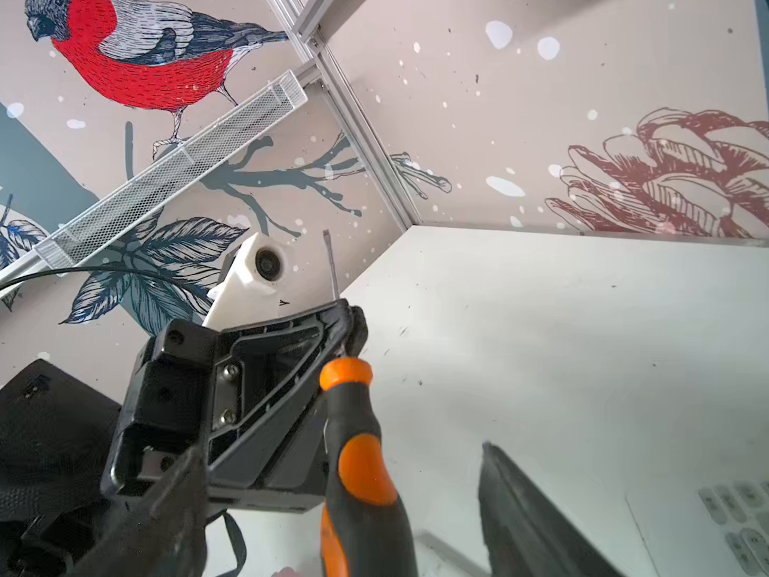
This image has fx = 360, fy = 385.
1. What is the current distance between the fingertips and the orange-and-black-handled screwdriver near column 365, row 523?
About 1.4 cm straight-line.
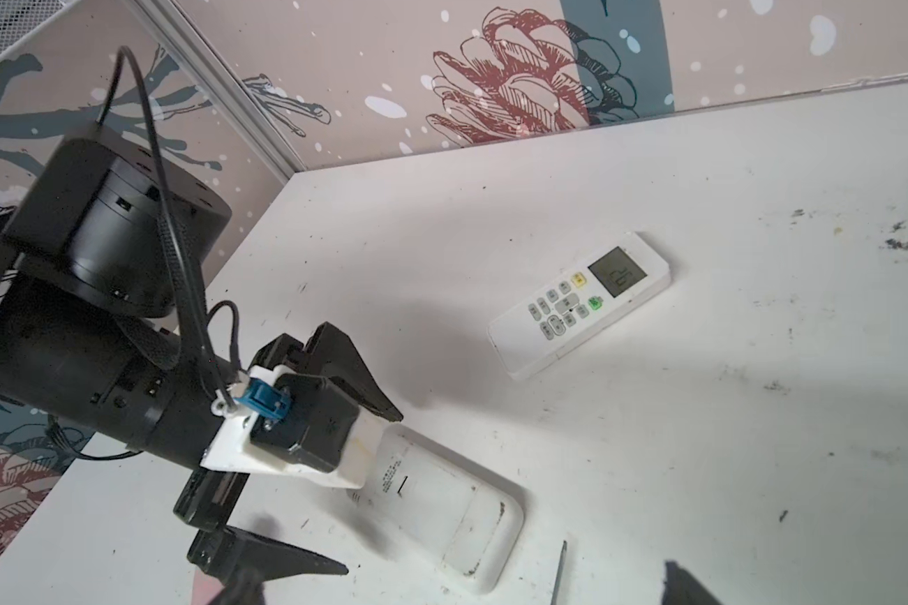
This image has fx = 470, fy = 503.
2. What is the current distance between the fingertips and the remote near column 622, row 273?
About 27.9 cm straight-line.
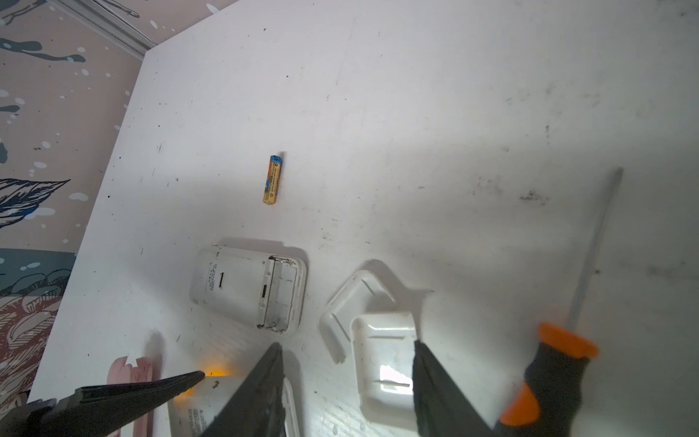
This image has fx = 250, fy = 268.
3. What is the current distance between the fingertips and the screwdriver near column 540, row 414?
About 8.0 cm straight-line.
